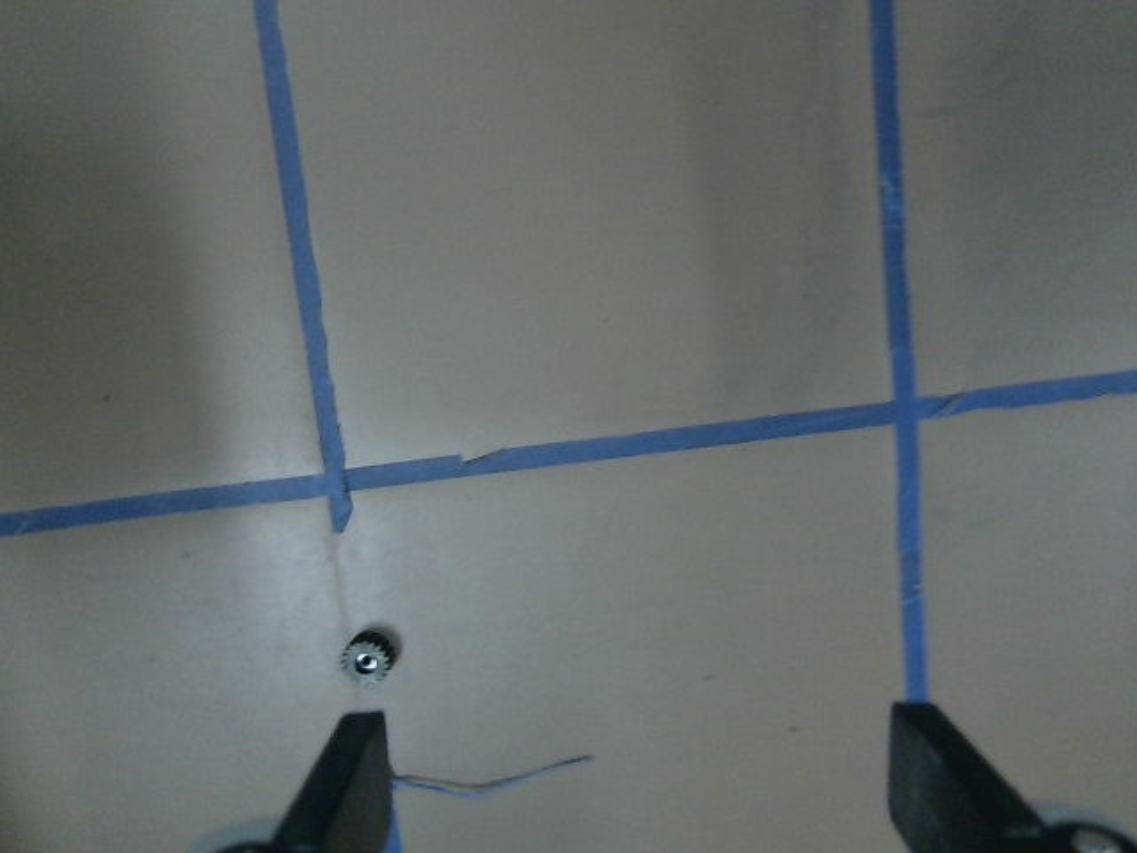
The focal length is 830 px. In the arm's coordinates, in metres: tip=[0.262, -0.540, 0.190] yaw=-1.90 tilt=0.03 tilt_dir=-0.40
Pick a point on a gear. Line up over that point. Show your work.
Gear: at (368, 656)
Where the gripper would land: (600, 523)
Gap right in the image ≈ -0.104 m
Gap up in the image ≈ -0.059 m
Image right, in the arm's axes = (cos(yaw), sin(yaw)) = (cos(-1.90), sin(-1.90)) = (-0.323, -0.946)
Image up, in the arm's axes = (-sin(yaw), cos(yaw)) = (0.946, -0.323)
Move = gap right × image right + gap up × image up = -0.104 × (-0.323, -0.946) + (-0.059) × (0.946, -0.323) = (-0.022, 0.117) m
Goal = tip + move = (0.262, -0.540) + (-0.022, 0.117) = (0.240, -0.423) m
Distance to move = √((-0.022)² + 0.117²) = 0.119 m
Already lined up (within 0.02 m)? 0.119 ≥ 0.02, so no
